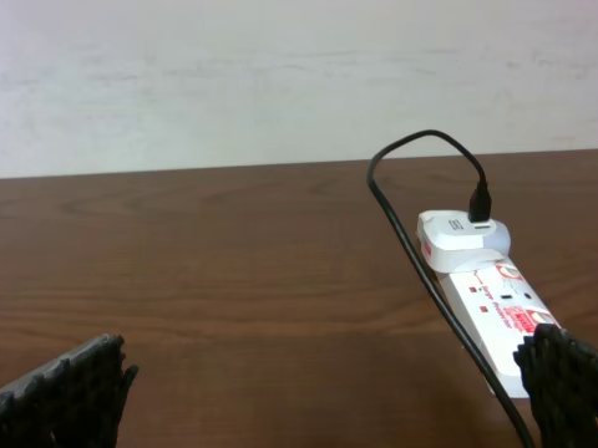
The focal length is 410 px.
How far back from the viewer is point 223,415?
0.872ft

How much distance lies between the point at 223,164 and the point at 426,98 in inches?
12.39

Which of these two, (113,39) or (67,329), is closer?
(67,329)

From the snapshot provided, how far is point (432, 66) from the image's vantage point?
1.797 ft

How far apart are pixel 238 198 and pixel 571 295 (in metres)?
0.38

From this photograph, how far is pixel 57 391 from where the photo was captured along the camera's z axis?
74 mm

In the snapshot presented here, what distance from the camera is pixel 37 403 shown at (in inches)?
2.77

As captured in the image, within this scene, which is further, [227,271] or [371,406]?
[227,271]

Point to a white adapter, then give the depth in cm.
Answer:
[462, 237], 32.5 cm

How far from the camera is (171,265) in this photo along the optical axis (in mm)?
411

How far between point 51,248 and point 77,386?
440 millimetres

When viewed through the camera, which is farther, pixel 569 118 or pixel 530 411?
pixel 569 118

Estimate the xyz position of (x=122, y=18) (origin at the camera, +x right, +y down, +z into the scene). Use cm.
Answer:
(-22.2, -26.1, 51.3)

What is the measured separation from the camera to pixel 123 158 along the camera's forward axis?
2.009 feet

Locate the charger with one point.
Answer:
(410, 243)

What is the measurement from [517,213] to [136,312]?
415 mm

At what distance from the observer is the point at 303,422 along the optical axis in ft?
0.84

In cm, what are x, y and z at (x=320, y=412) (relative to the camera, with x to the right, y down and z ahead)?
(1.4, 12.3, 26.2)

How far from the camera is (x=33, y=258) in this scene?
1.443 feet
